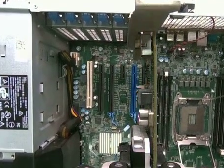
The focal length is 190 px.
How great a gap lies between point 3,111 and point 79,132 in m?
0.157

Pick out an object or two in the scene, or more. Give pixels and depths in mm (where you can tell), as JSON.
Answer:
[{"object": "CPU socket", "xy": [191, 119], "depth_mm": 361}, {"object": "gpu", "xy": [153, 119]}, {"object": "black label", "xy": [6, 102], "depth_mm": 234}]

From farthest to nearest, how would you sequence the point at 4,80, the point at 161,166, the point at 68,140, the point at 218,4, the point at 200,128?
the point at 200,128
the point at 68,140
the point at 4,80
the point at 218,4
the point at 161,166

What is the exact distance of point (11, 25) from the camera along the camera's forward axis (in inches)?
9.09

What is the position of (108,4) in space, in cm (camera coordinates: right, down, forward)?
(-0.4, -8.7, 21.8)

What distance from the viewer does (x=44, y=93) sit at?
26.6 centimetres

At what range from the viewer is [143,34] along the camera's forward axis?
0.415 ft

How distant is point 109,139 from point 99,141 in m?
0.018

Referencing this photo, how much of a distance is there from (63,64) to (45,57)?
0.205ft

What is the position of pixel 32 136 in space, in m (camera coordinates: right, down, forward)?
(-0.094, 0.063, 0.235)

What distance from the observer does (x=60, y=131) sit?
0.312 meters

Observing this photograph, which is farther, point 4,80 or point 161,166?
point 4,80

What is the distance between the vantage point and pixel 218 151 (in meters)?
0.350

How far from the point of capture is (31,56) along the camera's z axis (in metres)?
0.232

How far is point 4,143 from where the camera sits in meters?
0.237

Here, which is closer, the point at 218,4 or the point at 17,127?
the point at 218,4

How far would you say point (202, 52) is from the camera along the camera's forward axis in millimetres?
357

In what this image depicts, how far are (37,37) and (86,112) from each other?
17.1 centimetres
